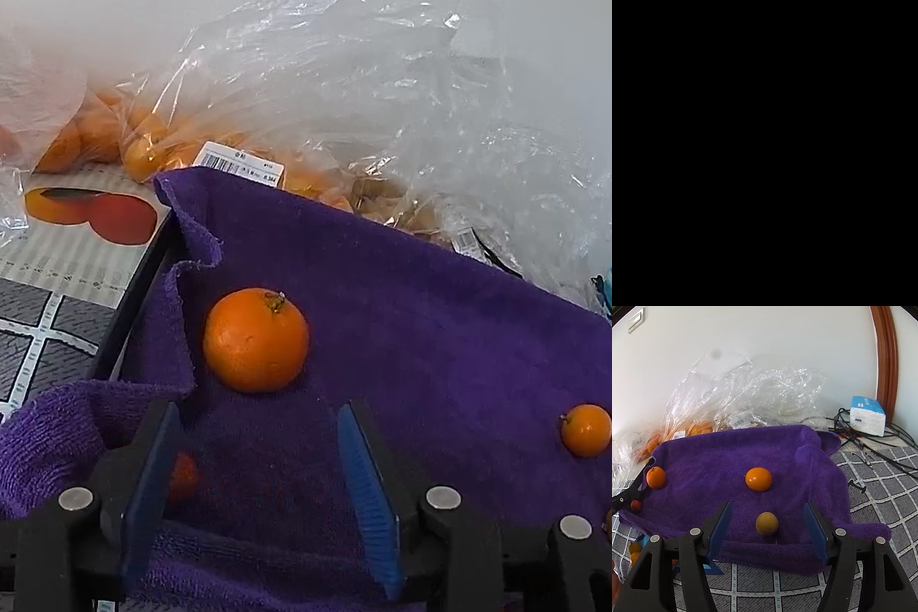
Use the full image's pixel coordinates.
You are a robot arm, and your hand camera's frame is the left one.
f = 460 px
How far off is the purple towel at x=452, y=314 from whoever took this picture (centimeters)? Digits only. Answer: 27.8
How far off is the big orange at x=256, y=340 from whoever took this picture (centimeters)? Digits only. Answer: 16.8
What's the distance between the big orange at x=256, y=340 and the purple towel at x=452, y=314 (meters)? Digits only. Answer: 0.167
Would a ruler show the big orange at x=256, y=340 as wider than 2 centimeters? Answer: Yes
